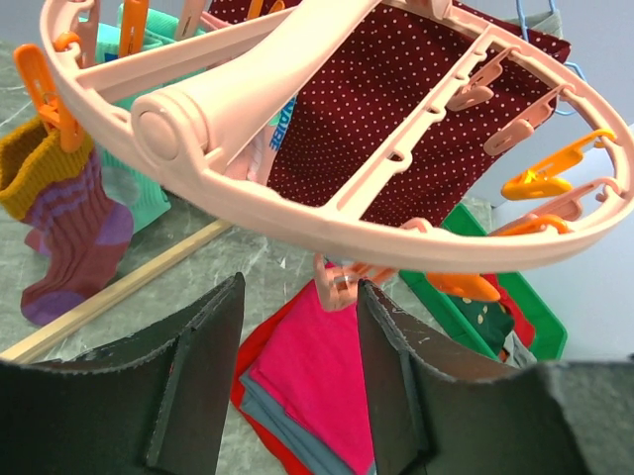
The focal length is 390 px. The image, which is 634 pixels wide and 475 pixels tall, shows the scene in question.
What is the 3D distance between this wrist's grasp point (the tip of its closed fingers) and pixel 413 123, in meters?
0.101

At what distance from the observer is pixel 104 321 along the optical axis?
0.470 m

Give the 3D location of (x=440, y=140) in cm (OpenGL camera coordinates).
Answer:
(15.7, 12.6, -48.5)

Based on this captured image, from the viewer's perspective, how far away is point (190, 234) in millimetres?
577

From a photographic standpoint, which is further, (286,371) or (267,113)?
(286,371)

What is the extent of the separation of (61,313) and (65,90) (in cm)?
36.7

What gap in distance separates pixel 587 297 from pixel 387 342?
0.907 metres

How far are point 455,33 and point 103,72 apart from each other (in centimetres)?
37.6

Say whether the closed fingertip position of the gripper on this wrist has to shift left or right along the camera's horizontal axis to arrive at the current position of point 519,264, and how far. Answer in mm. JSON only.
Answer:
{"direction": "right", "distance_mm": 80}

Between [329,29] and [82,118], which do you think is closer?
[82,118]

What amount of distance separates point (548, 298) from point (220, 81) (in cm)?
95.8

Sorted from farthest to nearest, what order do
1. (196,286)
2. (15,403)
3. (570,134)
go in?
(570,134) → (196,286) → (15,403)

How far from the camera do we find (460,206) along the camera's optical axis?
84.2 centimetres

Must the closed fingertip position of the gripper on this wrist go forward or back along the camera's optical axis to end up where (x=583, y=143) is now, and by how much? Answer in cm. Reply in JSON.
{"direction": "forward", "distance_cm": 9.3}

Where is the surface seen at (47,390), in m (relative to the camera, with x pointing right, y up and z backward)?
(-0.029, -0.016, -0.041)

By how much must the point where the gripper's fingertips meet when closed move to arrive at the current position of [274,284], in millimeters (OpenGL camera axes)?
(-58, -52, -458)

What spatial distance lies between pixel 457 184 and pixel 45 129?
465 millimetres

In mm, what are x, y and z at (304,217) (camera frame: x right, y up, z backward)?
(-3, 7, -119)

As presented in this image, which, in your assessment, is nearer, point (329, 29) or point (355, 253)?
point (355, 253)

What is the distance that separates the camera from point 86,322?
453 mm

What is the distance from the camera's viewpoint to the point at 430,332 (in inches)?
3.72

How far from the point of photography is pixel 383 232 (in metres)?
0.121

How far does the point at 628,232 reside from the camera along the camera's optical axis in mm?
763

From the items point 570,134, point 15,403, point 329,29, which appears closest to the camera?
point 15,403

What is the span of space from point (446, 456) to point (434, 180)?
500 millimetres

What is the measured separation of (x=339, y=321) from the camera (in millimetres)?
568

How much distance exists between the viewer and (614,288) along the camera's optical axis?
76.5cm
